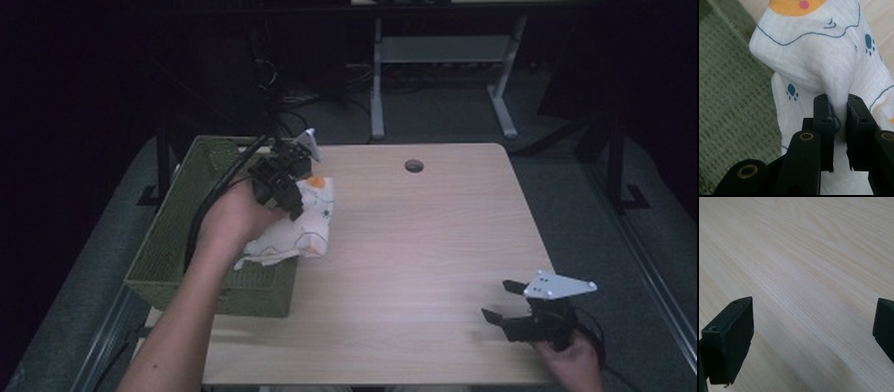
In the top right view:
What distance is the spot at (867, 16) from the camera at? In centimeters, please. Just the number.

27.1

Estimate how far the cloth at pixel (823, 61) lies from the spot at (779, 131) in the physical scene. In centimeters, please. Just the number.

24.9

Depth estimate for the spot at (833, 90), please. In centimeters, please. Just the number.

8.5

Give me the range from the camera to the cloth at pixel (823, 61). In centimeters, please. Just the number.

8.3

